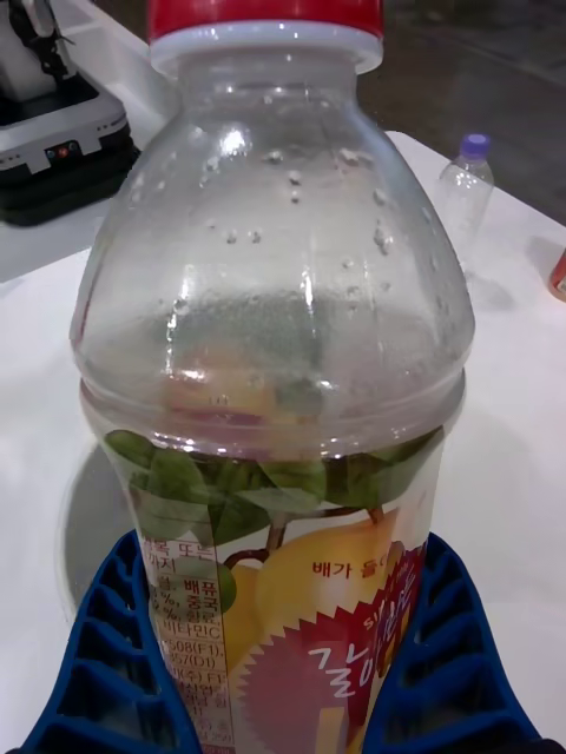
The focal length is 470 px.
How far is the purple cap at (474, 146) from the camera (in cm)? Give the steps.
Actual size ≈ 3.0 cm
Edge pixels: (460, 146), (488, 146)
Apparent size = 488 − 460 = 28 px
Distance = focal length × actual size ÷ apparent size = 470 × 3.0 ÷ 28 = 50.4 cm
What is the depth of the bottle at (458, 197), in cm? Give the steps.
Actual size ≈ 6.2 cm
Edge pixels: (437, 191), (486, 206)
Apparent size = √((486 − 437)² + (206 − 191)²) = 51 px
Distance = focal length × actual size ÷ apparent size = 470 × 6.2 ÷ 51 = 57.1 cm
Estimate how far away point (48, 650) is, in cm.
42.0
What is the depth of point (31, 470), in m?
0.526
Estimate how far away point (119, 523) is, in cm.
30.0
